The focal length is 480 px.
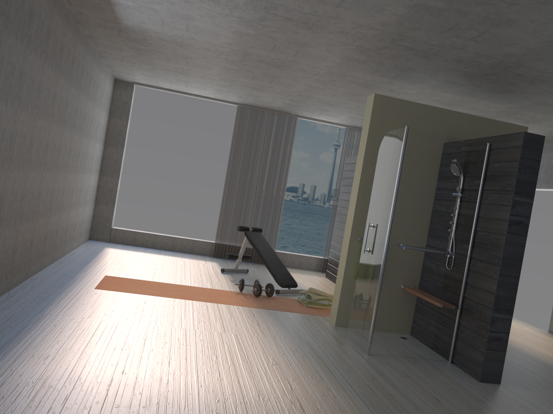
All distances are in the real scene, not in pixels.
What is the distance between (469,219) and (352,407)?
2185 mm

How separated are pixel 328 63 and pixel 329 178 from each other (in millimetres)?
33328

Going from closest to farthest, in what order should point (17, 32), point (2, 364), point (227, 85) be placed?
point (2, 364) < point (17, 32) < point (227, 85)

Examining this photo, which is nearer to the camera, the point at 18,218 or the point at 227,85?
the point at 18,218

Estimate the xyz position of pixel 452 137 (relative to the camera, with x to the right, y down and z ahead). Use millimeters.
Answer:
(1593, -627, 4326)

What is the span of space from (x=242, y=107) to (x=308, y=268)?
3194 millimetres

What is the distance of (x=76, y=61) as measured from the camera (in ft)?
17.8

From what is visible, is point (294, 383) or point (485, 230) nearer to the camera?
point (294, 383)

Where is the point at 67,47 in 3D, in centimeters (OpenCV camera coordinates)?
(-218, -166, 499)

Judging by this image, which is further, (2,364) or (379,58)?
(379,58)

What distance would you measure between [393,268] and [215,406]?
214 cm

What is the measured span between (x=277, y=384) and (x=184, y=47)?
153 inches

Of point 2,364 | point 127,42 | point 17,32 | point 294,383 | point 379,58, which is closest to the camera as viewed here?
point 2,364

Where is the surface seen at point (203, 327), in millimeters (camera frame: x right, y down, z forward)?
(-651, 1082, 4291)

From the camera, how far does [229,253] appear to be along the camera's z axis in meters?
8.56

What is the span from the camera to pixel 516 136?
4087 mm

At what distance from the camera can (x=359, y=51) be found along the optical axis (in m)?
4.57

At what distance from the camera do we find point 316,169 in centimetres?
3862

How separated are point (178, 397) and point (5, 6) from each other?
2.89 metres

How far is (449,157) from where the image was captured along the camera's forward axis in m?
4.33

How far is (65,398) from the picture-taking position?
260cm

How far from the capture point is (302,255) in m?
8.90

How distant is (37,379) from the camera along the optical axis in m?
2.76
